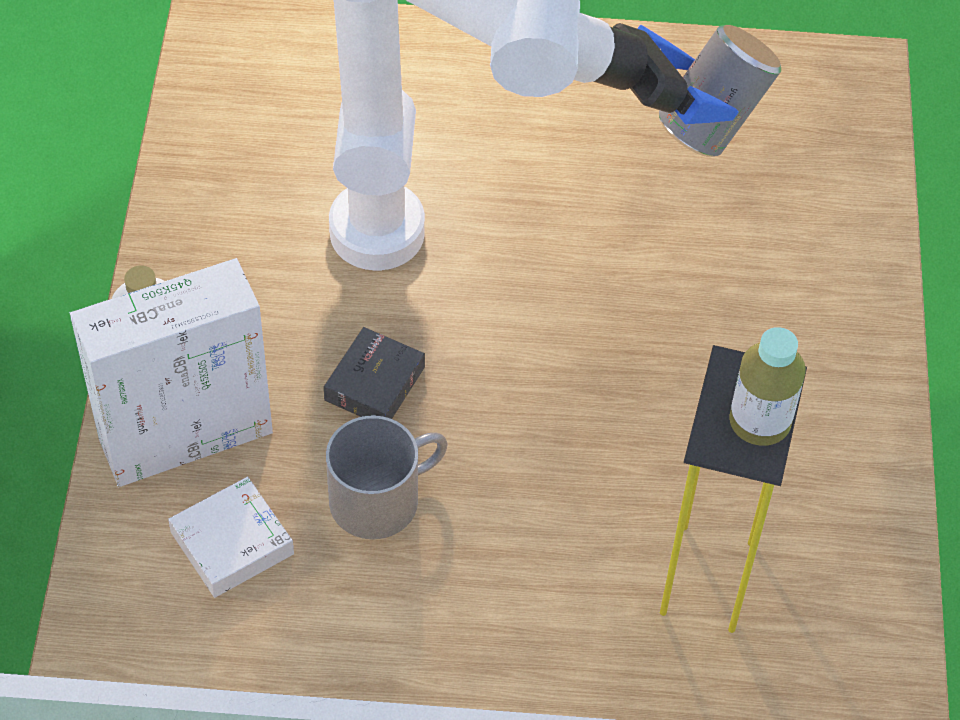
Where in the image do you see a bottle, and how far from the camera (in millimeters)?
(768, 388), 1697 millimeters

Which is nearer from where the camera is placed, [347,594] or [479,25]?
[479,25]

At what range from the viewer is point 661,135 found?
2.337 m

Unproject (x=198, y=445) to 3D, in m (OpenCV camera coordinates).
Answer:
(-0.276, 0.084, 2.063)

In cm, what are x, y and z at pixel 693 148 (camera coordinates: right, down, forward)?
(20.6, -20.4, 202.8)

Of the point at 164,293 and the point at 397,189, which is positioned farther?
the point at 397,189

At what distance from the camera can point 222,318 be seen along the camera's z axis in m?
1.916

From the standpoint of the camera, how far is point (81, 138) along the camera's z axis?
3.144m

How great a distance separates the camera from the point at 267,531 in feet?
6.584

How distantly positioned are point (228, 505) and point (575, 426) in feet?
1.174

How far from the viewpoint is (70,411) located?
9.410 ft

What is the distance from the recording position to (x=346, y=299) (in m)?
2.199

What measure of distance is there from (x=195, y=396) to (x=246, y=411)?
0.237 ft

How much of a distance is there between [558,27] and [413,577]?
0.544 m

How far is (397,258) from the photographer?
7.244 ft

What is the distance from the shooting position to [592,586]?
201.3 centimetres

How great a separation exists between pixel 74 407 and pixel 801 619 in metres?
1.238

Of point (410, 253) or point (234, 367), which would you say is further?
point (410, 253)
